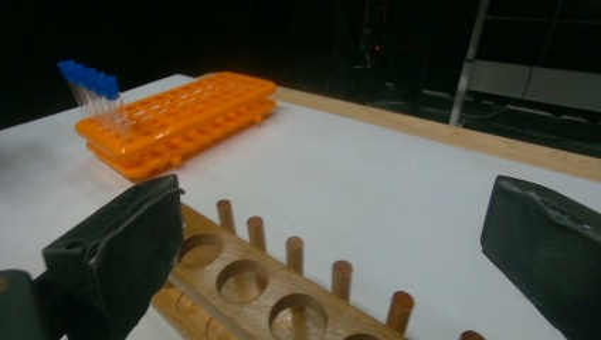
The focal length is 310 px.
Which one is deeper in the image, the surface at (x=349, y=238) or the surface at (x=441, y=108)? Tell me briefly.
The surface at (x=441, y=108).

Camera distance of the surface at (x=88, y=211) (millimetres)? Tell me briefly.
I'd say 309 mm.

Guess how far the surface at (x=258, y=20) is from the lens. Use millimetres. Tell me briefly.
Approximately 1595 mm.

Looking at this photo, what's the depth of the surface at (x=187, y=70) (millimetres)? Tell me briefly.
It's about 1409 mm away.

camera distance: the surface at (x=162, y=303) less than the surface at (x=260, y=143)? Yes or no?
yes

